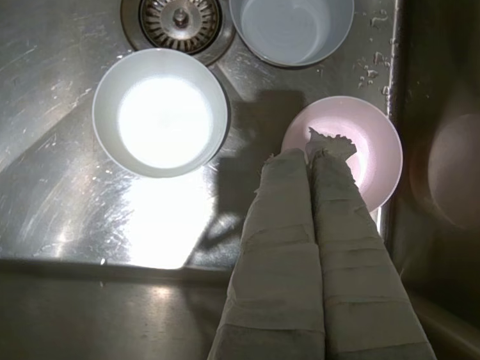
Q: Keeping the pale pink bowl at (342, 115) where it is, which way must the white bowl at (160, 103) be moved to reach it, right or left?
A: right
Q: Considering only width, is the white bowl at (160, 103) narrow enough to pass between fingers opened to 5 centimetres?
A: nope
